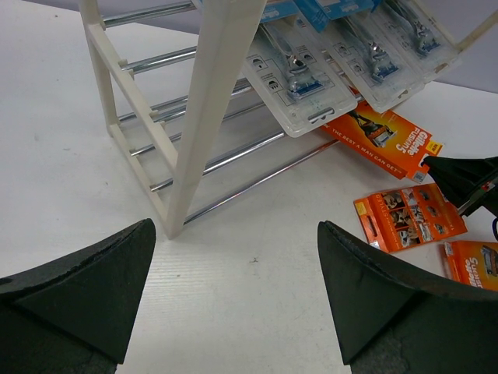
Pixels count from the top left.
Would a small move of the gripper to the camera's left take it farther from the orange pack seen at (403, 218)?
Answer: yes
To push the orange pack toward the gripper, which side of it should your hand go on, left or right, as seen from the camera?
Answer: right
